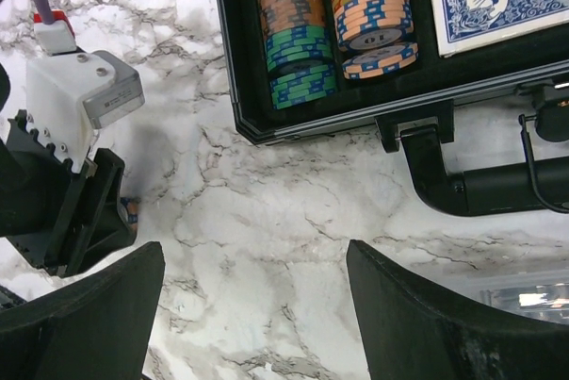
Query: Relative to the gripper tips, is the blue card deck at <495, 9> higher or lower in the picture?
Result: higher
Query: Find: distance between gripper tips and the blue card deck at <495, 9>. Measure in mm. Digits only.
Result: 159
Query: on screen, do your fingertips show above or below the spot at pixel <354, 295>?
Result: above
